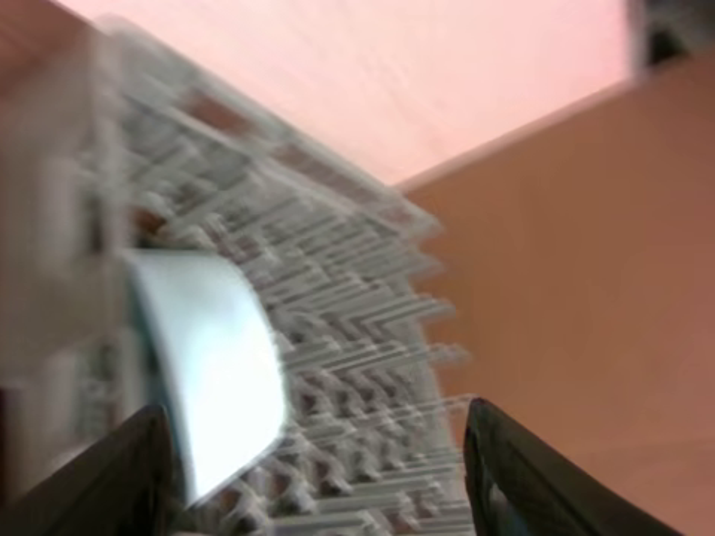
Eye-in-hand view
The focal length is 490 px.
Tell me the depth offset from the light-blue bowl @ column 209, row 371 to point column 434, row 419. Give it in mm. It's 383 millimeters farther away.
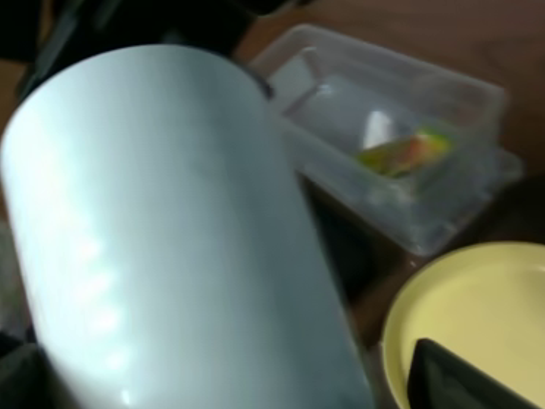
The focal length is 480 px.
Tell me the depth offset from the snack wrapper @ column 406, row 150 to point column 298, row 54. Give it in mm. It's 118 millimeters farther away.
